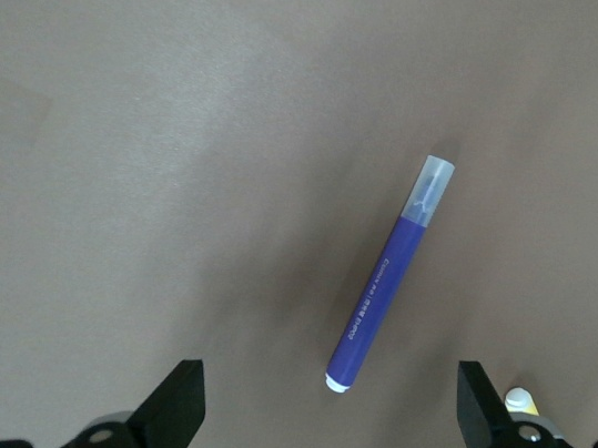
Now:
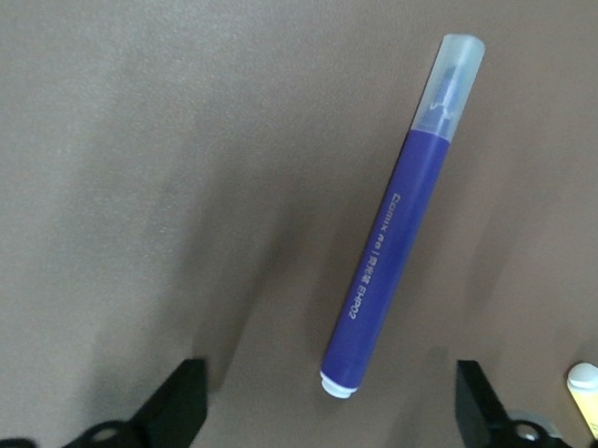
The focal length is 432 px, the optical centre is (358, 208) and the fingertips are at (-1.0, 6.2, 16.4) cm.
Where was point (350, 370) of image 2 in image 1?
[346, 373]
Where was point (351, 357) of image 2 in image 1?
[347, 365]
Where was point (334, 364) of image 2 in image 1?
[335, 369]
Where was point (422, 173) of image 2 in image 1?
[405, 247]
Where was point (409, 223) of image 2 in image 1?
[395, 278]
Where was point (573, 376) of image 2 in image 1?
[509, 397]
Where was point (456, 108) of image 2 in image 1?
[431, 205]
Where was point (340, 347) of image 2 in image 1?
[340, 358]
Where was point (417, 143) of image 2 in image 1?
[403, 227]
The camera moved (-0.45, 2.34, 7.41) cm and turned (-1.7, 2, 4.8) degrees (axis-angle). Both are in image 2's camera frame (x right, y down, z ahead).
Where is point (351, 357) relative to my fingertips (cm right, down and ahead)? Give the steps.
Match in image 1: (347, 365)
Lens distortion: small
With the camera's turn undone = (347, 365) rotated by (1.7, -2, -4.8) degrees = (345, 352)
Shift in x = 345 − 351 = -6 px, too small to triangulate
Depth by eye ≈ 15.0 cm
Right of the camera = (x − centre x) × depth / focal length = (351 − 358) × 15.0 / 432 = -0.2 cm
Down from the camera = (y − centre y) × depth / focal length = (357 − 208) × 15.0 / 432 = 5.2 cm
Offset = (right, down, depth) − fingertips = (-0.2, 5.2, 15.0) − (-1.0, 6.2, 16.4) = (0.8, -1.0, -1.4) cm
Between the fingers? maybe
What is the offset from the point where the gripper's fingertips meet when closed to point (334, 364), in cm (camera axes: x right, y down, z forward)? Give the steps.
Match in image 1: (335, 369)
Lens distortion: small
With the camera's turn undone = (335, 369) rotated by (1.7, -2, -4.8) degrees = (333, 357)
Shift in y = 357 − 364 = -7 px, too small to triangulate
Depth by eye ≈ 15.1 cm
Right of the camera = (x − centre x) × depth / focal length = (334 − 358) × 15.1 / 432 = -0.8 cm
Down from the camera = (y − centre y) × depth / focal length = (364 − 208) × 15.1 / 432 = 5.5 cm
Offset = (right, down, depth) − fingertips = (-0.8, 5.5, 15.1) − (-1.0, 6.2, 16.4) = (0.2, -0.7, -1.3) cm
Between the fingers? yes
